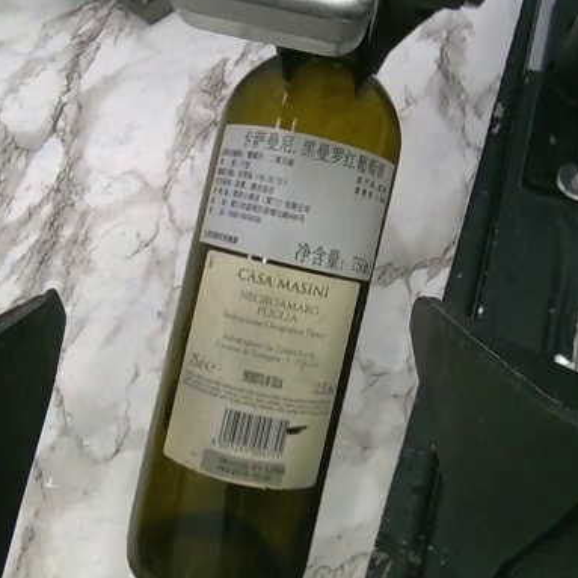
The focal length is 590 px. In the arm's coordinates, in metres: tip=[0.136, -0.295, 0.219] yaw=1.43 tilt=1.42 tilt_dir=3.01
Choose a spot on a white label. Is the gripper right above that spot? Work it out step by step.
White label: pixel (269, 326)
Going straight down, the gripper lands at: (258, 391)
Gap right in the image ≈ 0.004 m
Gap up in the image ≈ 0.020 m
Image right, in the arm's axes = (cos(yaw), sin(yaw)) = (cos(1.43), sin(1.43)) = (0.140, 0.990)
Image up, in the arm's axes = (-sin(yaw), cos(yaw)) = (-0.990, 0.140)
Move = gap right × image right + gap up × image up = 0.004 × (0.140, 0.990) + 0.020 × (-0.990, 0.140) = (-0.019, 0.007) m
New position = tip + move = (0.136, -0.295) + (-0.019, 0.007) = (0.117, -0.288) m
Length of the move = √((-0.019)² + 0.007²) = 0.02025 m
Lined up (within 0.02 m)? 0.02025 ≥ 0.02, so no
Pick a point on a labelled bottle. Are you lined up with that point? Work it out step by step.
Labelled bottle: pixel (307, 145)
Going straight down, the gripper lands at: (258, 391)
Gap right in the image ≈ 0.021 m
Gap up in the image ≈ 0.074 m
Image right, in the arm's axes = (cos(yaw), sin(yaw)) = (cos(1.43), sin(1.43)) = (0.140, 0.990)
Image up, in the arm's axes = (-sin(yaw), cos(yaw)) = (-0.990, 0.140)
Move = gap right × image right + gap up × image up = 0.021 × (0.140, 0.990) + 0.074 × (-0.990, 0.140) = (-0.070, 0.031) m
New position = tip + move = (0.136, -0.295) + (-0.070, 0.031) = (0.066, -0.264) m
Length of the move = √((-0.070)² + 0.031²) = 0.077 m
Lined up (within 0.02 m)? 0.077 ≥ 0.02, so no
